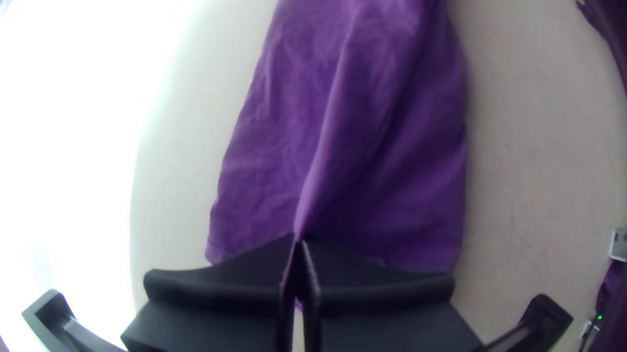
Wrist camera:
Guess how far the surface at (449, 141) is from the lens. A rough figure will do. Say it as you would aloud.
twelve centimetres

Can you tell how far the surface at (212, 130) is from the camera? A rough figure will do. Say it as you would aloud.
twenty-two centimetres

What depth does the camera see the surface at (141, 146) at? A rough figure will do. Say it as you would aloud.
thirty-one centimetres

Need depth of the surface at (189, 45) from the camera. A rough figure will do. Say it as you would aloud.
twenty-nine centimetres

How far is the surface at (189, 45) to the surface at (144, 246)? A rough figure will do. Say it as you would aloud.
thirty-three centimetres

